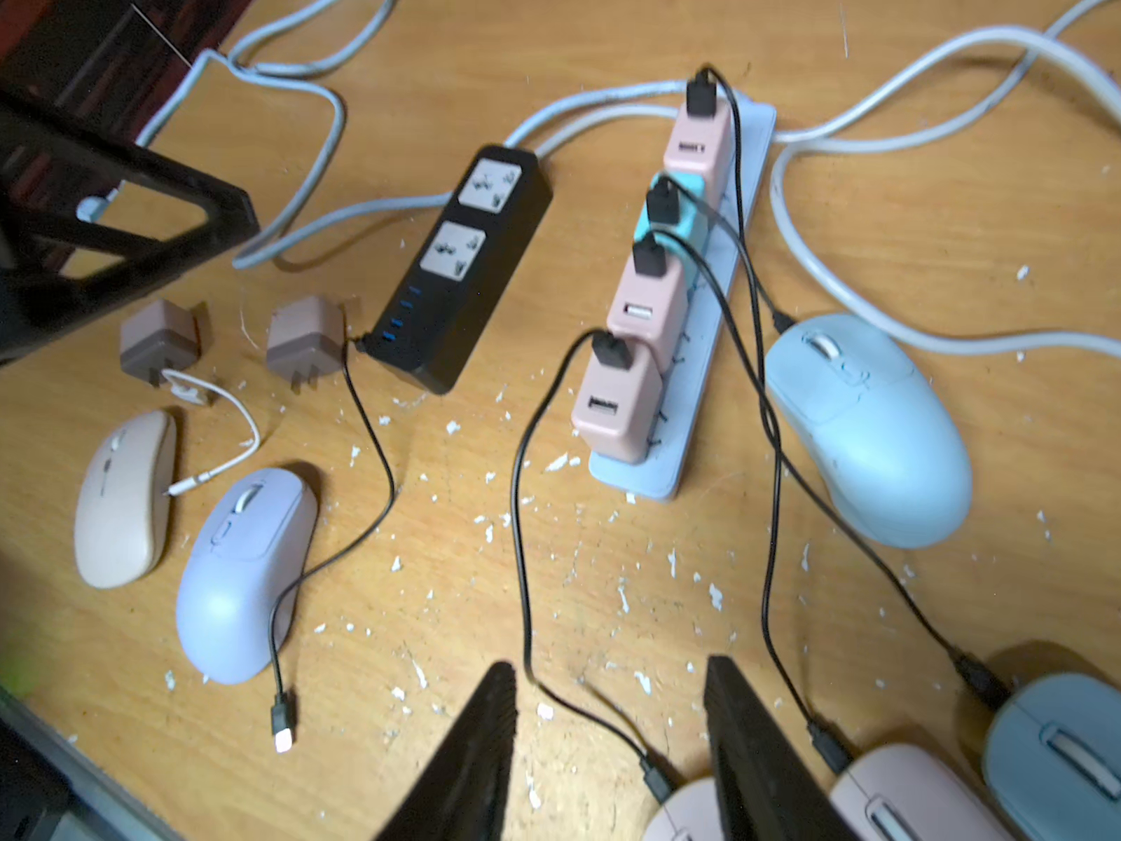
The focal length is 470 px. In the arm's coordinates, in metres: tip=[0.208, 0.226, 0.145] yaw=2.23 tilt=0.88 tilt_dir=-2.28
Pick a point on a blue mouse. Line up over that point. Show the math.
Blue mouse: pixel (1096, 765)
Going straight down, the gripper lands at: (679, 652)
Offset right in the image ~ 0.139 m
Offset up in the image ~ -0.028 m
Image right, in the arm's axes = (cos(yaw), sin(yaw)) = (cos(2.23), sin(2.23)) = (-0.612, 0.790)
Image up, in the arm's axes = (-sin(yaw), cos(yaw)) = (-0.790, -0.612)
Move = offset right * image right + offset up * image up = 0.139 * (-0.612, 0.790) + (-0.028) * (-0.790, -0.612) = (-0.063, 0.127) m
Goal = tip + move = (0.208, 0.226) + (-0.063, 0.127) = (0.145, 0.353) m
Length of the move = sqrt((-0.063)**2 + 0.127**2) = 0.142 m
Lined up already (within 0.02 m)? 0.142 >= 0.02, so no
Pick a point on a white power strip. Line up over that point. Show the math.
White power strip: pixel (645, 467)
Going straight down, the gripper lands at: (679, 652)
Offset right in the image ~ -0.010 m
Offset up in the image ~ 0.076 m
Image right, in the arm's axes = (cos(yaw), sin(yaw)) = (cos(2.23), sin(2.23)) = (-0.612, 0.790)
Image up, in the arm's axes = (-sin(yaw), cos(yaw)) = (-0.790, -0.612)
Move = offset right * image right + offset up * image up = -0.010 * (-0.612, 0.790) + 0.076 * (-0.790, -0.612) = (-0.054, -0.054) m
Goal = tip + move = (0.208, 0.226) + (-0.054, -0.054) = (0.154, 0.172) m
Length of the move = sqrt((-0.054)**2 + (-0.054)**2) = 0.076 m
Lined up already (within 0.02 m)? 0.076 >= 0.02, so no
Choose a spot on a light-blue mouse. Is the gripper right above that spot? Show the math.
Light-blue mouse: pixel (872, 428)
Going straight down, the gripper lands at: (679, 652)
Offset right in the image ~ 0.090 m
Offset up in the image ~ 0.085 m
Image right, in the arm's axes = (cos(yaw), sin(yaw)) = (cos(2.23), sin(2.23)) = (-0.612, 0.790)
Image up, in the arm's axes = (-sin(yaw), cos(yaw)) = (-0.790, -0.612)
Move = offset right * image right + offset up * image up = 0.090 * (-0.612, 0.790) + 0.085 * (-0.790, -0.612) = (-0.122, 0.019) m
Goal = tip + move = (0.208, 0.226) + (-0.122, 0.019) = (0.086, 0.245) m
Length of the move = sqrt((-0.122)**2 + 0.019**2) = 0.123 m
Lined up (within 0.02 m)? 0.123 >= 0.02, so no
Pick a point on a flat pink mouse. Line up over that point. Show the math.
Flat pink mouse: pixel (124, 495)
Going straight down, the gripper lands at: (679, 652)
Offset right in the image ~ -0.343 m
Offset up in the image ~ 0.078 m
Image right, in the arm's axes = (cos(yaw), sin(yaw)) = (cos(2.23), sin(2.23)) = (-0.612, 0.790)
Image up, in the arm's axes = (-sin(yaw), cos(yaw)) = (-0.790, -0.612)
Move = offset right * image right + offset up * image up = -0.343 * (-0.612, 0.790) + 0.078 * (-0.790, -0.612) = (0.148, -0.319) m
Goal = tip + move = (0.208, 0.226) + (0.148, -0.319) = (0.356, -0.093) m
Length of the move = sqrt(0.148**2 + (-0.319)**2) = 0.352 m
Lined up already (within 0.02 m)? 0.352 >= 0.02, so no
